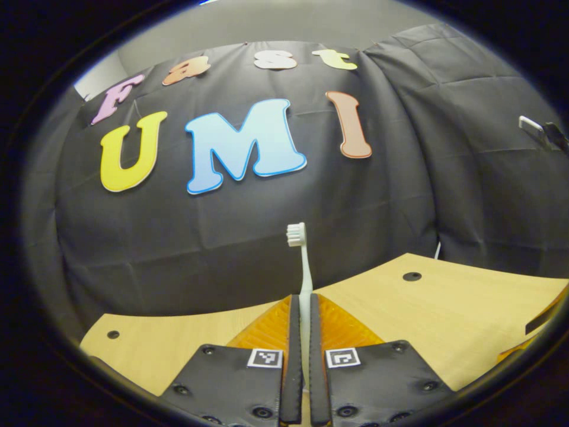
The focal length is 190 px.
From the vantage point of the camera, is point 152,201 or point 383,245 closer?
point 152,201

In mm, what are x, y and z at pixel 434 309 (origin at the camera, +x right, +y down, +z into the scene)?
(309, 229, 254)

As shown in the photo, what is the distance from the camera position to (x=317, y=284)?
2.066 feet

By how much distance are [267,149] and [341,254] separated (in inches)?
20.24

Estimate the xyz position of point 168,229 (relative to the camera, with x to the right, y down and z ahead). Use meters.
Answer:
(-0.397, 0.058, 0.559)

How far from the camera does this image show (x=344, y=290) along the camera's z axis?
18.72 inches

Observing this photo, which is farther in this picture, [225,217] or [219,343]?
[225,217]

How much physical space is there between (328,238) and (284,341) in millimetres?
601

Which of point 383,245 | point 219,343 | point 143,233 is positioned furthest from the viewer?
point 383,245

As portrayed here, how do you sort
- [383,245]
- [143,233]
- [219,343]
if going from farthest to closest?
[383,245] > [143,233] > [219,343]

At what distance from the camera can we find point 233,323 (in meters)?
0.389

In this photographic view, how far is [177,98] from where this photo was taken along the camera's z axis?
0.577m

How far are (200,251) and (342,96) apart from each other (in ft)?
3.142

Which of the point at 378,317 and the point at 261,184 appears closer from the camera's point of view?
the point at 378,317

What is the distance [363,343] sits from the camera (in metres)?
0.067

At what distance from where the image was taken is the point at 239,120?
633 millimetres

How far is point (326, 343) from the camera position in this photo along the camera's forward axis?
7.2 cm

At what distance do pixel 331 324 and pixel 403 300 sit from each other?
0.385m

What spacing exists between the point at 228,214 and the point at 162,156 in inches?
14.46

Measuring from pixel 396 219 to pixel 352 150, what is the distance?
1.268 feet

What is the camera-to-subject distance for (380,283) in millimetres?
468

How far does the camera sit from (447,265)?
0.420m

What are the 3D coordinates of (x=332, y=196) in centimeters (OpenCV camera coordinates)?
(17.6, -7.1, 67.6)
